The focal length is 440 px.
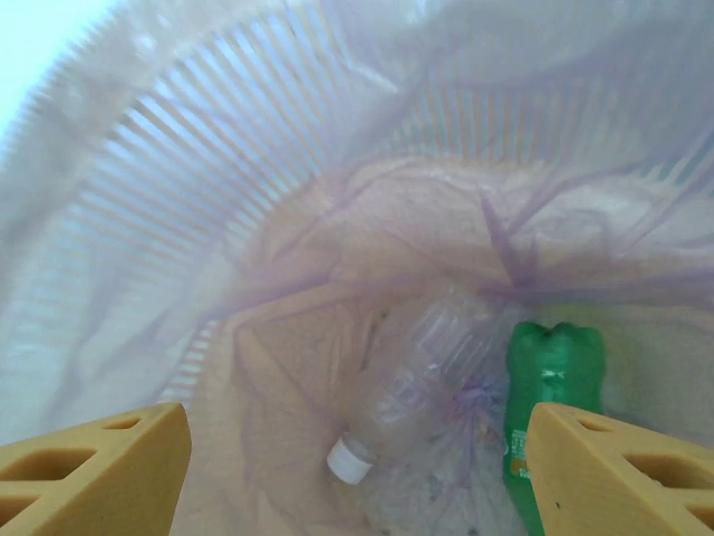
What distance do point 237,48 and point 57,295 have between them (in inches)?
3.71

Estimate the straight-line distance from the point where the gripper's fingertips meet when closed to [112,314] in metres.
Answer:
0.09

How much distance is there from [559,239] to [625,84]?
0.11m

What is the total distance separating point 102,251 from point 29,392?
0.139ft

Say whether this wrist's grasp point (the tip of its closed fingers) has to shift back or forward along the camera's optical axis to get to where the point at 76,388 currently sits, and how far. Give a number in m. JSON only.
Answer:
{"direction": "forward", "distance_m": 0.031}

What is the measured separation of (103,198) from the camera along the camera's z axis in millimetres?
133

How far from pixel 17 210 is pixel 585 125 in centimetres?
17.3

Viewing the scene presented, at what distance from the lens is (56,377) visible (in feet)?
0.39

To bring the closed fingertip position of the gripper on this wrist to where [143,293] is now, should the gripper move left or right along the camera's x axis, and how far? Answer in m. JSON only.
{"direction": "left", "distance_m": 0.071}

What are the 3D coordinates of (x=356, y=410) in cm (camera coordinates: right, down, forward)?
(0.2, 11.5, 34.8)

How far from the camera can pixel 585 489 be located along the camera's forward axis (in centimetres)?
7.2

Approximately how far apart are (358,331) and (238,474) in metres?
0.15

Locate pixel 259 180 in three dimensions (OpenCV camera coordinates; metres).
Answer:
(-0.042, -0.037, 0.194)

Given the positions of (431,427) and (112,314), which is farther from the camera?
(431,427)

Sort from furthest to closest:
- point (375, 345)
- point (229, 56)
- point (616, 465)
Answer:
point (375, 345), point (229, 56), point (616, 465)

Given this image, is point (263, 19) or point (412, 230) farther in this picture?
point (412, 230)

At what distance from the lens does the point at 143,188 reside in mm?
146

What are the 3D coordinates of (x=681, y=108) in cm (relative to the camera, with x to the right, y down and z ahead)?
(9.5, -4.5, 12.6)

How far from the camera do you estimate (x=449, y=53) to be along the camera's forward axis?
13.3cm

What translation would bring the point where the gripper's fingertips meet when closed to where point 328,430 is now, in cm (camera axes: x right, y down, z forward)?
(-1.9, 8.6, 22.4)

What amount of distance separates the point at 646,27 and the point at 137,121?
14.6cm

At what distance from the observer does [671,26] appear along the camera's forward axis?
104mm

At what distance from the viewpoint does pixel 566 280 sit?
26.5 centimetres

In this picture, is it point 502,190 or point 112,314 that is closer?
point 112,314

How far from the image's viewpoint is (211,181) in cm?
17.3

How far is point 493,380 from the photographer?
0.33 metres

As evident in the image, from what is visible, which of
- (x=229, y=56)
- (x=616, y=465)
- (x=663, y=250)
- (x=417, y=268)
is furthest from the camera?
(x=417, y=268)
